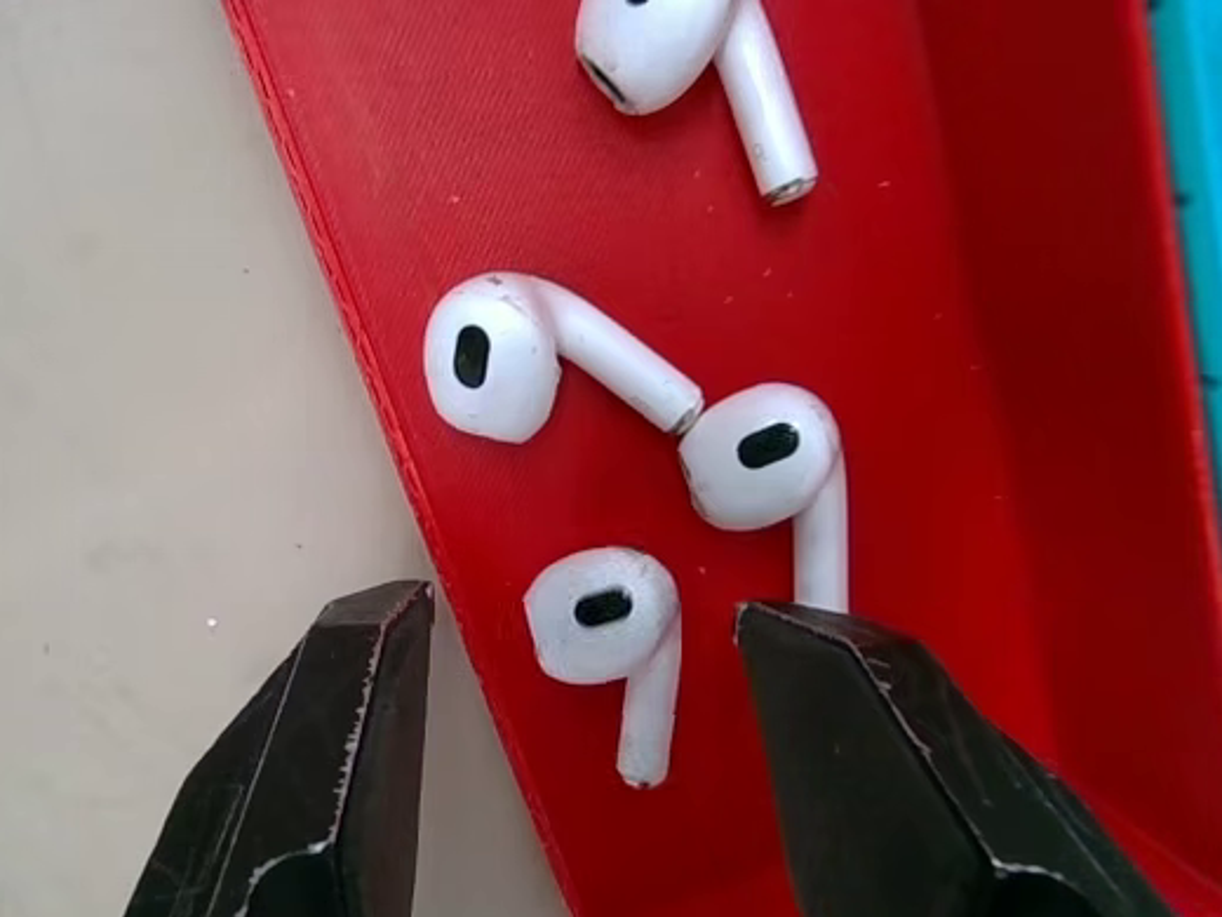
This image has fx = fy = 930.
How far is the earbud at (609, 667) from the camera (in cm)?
11.9
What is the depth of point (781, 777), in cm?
10.0
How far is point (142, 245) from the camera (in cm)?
10.5
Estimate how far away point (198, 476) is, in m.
0.111
